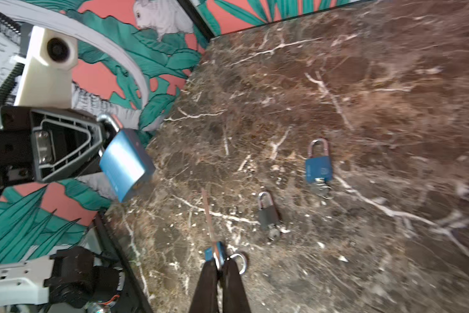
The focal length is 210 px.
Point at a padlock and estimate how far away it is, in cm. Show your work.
Position in the image: (125, 162)
Edge pixels: (99, 165), (140, 141)
Size in pixels = √((140 - 99)² + (165 - 141)²) = 48 px
Actual size ≈ 4.0 cm
Depth = focal length · actual size / size in pixels = 210 · 4.0 / 48 = 17.5 cm
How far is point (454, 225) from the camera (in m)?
0.222
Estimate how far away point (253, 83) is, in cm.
53.5
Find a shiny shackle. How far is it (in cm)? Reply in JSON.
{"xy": [319, 140], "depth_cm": 35.2}
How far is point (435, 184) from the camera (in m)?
0.245
